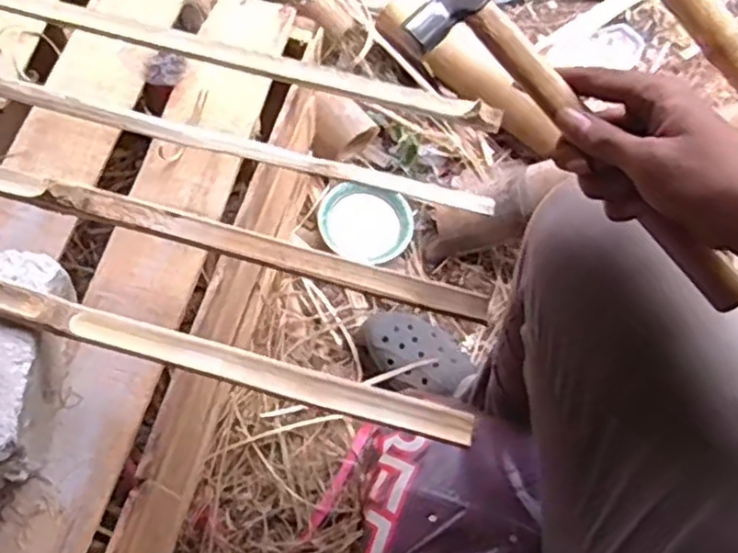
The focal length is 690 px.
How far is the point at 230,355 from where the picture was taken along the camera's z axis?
50.1 cm

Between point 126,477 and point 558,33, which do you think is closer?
point 126,477

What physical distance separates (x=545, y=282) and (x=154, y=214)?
11.87 inches

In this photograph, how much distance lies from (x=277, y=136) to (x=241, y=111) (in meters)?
0.050

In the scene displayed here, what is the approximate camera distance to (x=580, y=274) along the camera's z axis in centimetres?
51.5

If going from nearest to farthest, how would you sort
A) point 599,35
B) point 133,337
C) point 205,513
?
point 133,337
point 205,513
point 599,35

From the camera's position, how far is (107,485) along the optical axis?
1.787 feet

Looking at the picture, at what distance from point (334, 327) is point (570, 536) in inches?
19.26

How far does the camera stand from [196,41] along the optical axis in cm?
58.5

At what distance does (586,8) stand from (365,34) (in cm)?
38.9

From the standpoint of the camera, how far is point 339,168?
0.582 m

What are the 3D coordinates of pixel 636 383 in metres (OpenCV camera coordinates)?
(0.181, 0.074, 0.503)

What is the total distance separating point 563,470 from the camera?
1.750 ft

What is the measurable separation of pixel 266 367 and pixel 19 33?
452mm

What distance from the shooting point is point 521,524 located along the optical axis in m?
0.643

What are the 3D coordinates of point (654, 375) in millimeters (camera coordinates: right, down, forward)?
(191, 67, 498)

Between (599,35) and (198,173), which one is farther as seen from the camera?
(599,35)

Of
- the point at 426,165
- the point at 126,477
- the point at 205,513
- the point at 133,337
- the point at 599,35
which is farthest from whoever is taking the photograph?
the point at 599,35

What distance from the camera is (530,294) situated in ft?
1.791

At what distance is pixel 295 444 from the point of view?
0.879 meters

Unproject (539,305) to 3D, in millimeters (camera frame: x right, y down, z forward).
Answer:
(125, 22, 539)

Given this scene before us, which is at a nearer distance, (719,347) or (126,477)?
(719,347)

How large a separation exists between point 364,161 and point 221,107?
1.330ft
